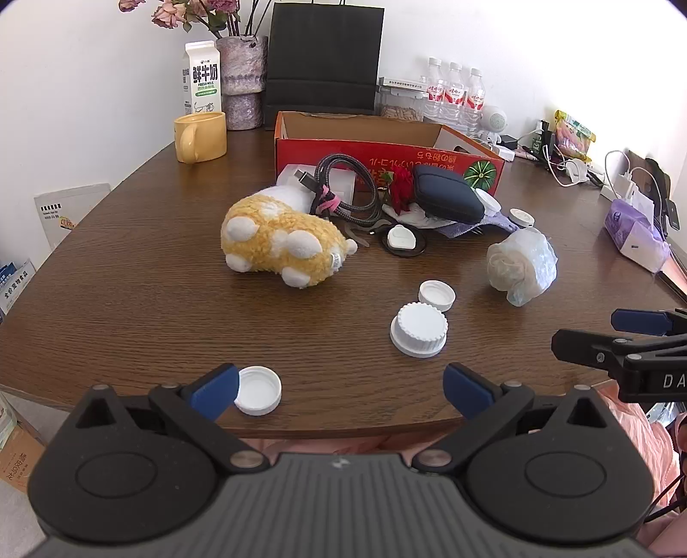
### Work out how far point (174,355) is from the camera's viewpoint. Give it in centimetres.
~19.2 cm

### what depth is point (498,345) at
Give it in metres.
~0.223 m

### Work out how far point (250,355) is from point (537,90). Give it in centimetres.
~106.2 cm

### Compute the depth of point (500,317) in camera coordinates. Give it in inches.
~9.8 in

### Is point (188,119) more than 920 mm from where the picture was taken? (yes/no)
no

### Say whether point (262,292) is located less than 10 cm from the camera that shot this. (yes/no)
no

